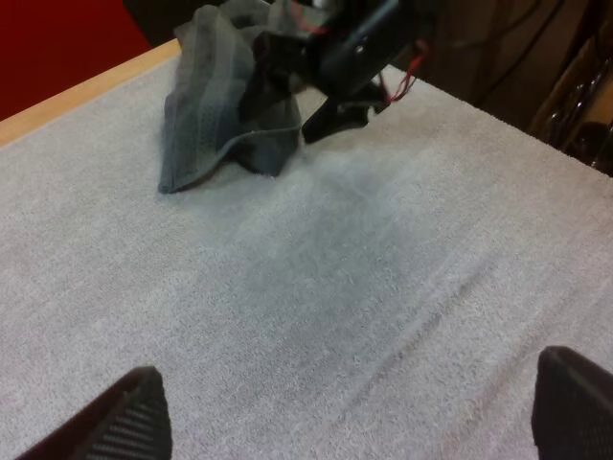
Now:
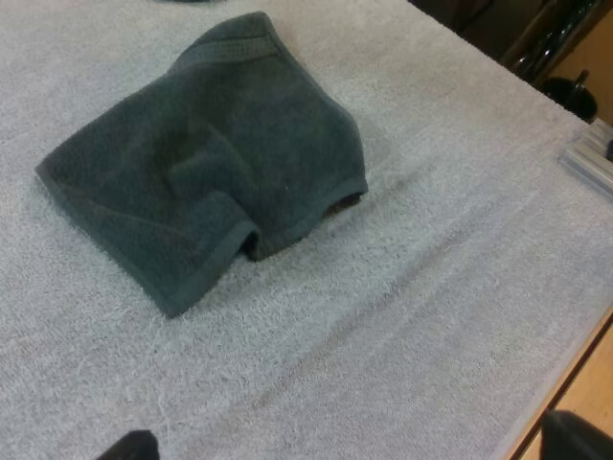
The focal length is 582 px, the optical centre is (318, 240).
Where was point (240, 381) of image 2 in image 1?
out of view
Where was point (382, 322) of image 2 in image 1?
[469, 453]
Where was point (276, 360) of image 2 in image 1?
out of view
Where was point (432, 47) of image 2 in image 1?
[471, 134]
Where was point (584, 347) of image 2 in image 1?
out of view
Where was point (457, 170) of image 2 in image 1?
[520, 265]
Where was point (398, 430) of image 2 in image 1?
out of view
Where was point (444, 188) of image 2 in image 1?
[510, 287]
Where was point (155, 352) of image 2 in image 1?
out of view
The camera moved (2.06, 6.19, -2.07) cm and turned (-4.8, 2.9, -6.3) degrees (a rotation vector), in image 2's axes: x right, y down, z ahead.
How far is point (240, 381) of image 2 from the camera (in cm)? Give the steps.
Same point in image 1: out of view, so can't triangulate
Estimated depth ~ 41.6 cm
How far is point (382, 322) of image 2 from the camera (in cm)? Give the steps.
Same point in image 1: (469, 453)
Lens distortion: small
With the camera's turn undone = (469, 453) rotated by (4.8, -2.9, 6.3) degrees = (414, 410)
Shift in y = 410 - 322 = 88 px
Pixels from centre = 410 - 240 = 170 px
Depth = (focal length * move down - pixels from centre * move ahead) / shift = (582 * 6.19 - 170 * (-2.07)) / 88 = (3602.58 - (-351.9)) / 88 = 3954.48 / 88 = 44.9 cm
